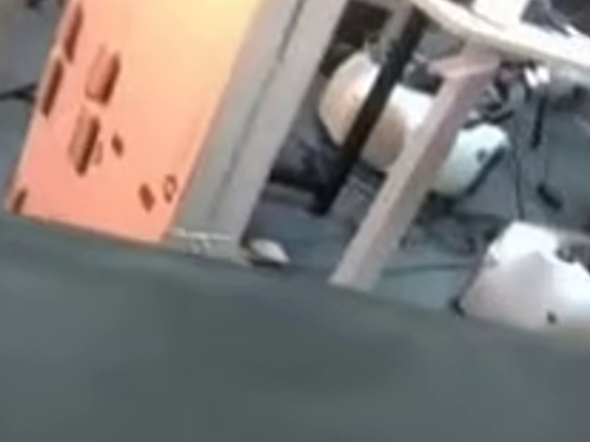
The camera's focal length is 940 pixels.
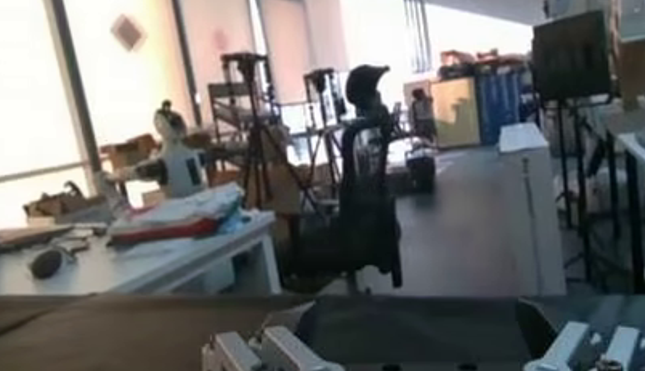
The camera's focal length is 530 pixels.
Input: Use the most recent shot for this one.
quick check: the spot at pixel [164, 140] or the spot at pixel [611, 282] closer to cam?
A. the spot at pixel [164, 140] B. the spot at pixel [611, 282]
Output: B.
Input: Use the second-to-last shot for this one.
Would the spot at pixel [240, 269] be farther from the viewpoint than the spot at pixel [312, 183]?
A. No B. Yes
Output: A.
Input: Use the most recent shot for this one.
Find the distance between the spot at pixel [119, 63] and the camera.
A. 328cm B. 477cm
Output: B.
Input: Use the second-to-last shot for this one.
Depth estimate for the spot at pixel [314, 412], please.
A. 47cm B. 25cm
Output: A.
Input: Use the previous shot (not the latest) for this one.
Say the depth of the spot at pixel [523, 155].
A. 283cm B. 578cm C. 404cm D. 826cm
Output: C.
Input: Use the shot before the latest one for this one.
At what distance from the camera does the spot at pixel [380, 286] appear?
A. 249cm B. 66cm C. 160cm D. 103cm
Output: A.
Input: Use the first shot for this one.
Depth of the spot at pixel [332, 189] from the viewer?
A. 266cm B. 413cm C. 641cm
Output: A.
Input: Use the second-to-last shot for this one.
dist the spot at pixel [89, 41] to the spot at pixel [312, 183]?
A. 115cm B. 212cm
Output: A.
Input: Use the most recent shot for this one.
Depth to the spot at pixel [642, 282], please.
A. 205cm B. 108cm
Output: A.
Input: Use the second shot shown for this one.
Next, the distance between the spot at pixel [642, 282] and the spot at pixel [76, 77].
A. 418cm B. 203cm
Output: A.
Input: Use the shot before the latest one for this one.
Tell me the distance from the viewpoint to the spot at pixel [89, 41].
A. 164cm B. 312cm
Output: A.
